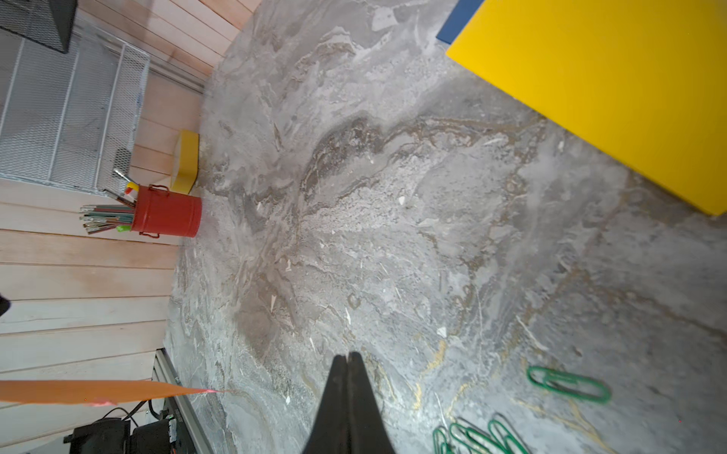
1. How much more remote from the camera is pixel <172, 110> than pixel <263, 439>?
about 0.454 m
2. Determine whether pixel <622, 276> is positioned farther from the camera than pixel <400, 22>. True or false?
false
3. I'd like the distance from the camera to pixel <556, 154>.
about 0.127 m
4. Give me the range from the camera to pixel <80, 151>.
about 0.554 m
